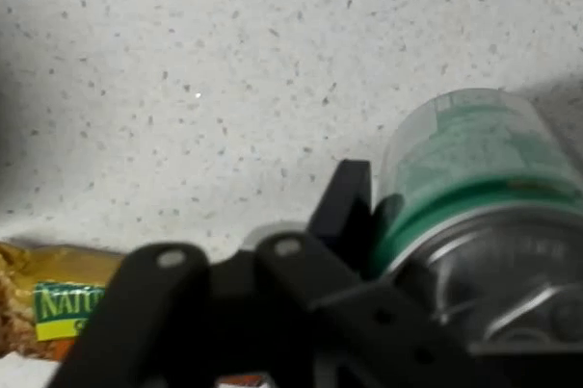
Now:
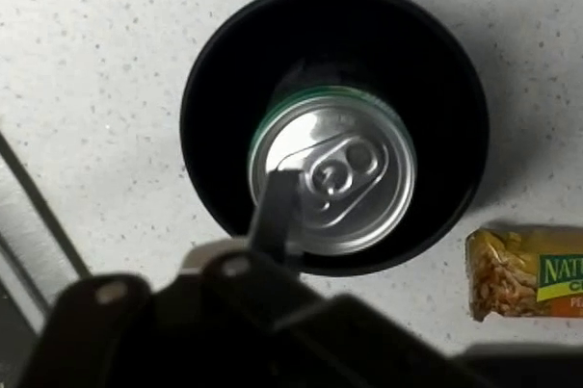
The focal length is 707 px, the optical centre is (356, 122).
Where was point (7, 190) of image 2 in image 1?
out of view
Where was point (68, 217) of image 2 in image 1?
out of view
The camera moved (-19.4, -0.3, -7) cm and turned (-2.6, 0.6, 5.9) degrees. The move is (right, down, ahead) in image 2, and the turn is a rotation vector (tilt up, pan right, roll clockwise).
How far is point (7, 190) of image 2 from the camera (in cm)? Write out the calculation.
Same point in image 1: out of view, so can't triangulate
Depth ≈ 35.1 cm
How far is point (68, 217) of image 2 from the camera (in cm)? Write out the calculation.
Same point in image 1: out of view, so can't triangulate
Depth ≈ 35.6 cm
